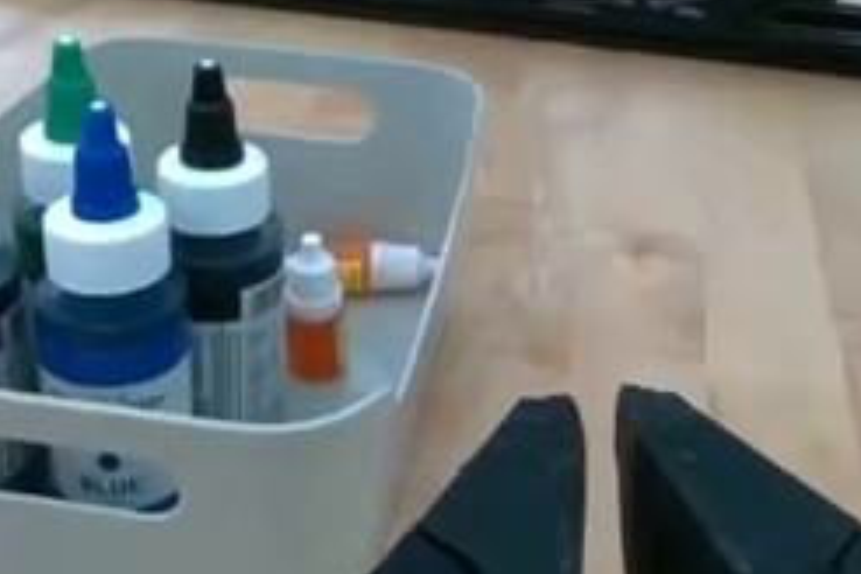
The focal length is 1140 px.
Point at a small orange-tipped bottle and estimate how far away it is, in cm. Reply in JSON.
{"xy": [313, 274], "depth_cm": 34.0}
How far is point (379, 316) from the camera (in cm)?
39.9
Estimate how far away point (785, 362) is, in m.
0.396
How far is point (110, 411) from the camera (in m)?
0.230
